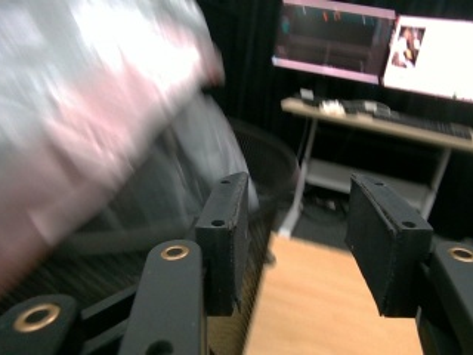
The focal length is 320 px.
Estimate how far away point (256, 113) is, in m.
2.208
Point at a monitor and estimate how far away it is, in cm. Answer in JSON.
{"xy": [333, 34], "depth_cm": 169.1}
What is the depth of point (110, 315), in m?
0.062
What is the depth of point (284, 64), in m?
1.791
